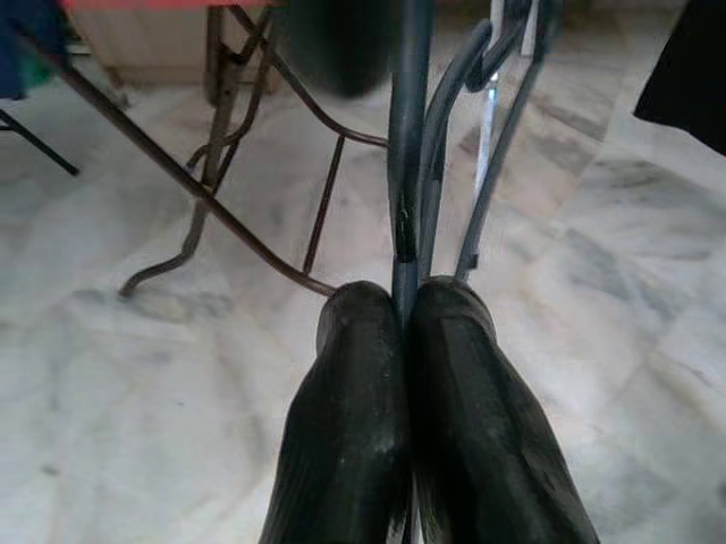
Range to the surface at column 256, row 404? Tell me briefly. It's roughly 81.0 centimeters from the lens.
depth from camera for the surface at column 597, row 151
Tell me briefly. 115.8 centimeters or so.
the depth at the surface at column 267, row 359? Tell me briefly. Looks like 85.6 centimeters.
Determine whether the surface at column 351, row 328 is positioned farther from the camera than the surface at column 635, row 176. No
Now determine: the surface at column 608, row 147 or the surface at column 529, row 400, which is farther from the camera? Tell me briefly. The surface at column 608, row 147 is deeper.
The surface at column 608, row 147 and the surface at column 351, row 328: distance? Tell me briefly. Approximately 128.9 centimeters.
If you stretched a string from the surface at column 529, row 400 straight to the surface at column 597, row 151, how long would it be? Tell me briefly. 127.1 centimeters or so.
